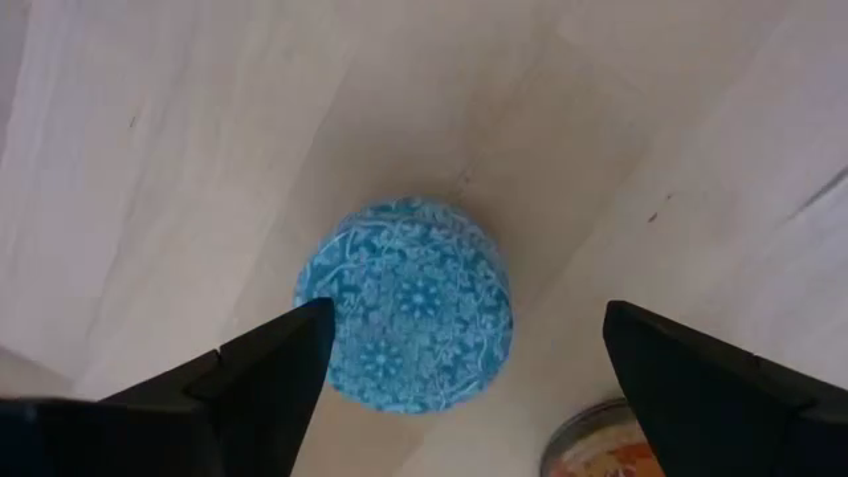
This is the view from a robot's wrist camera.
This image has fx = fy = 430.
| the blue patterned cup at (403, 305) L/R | left |
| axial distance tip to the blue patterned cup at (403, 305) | 8 mm |
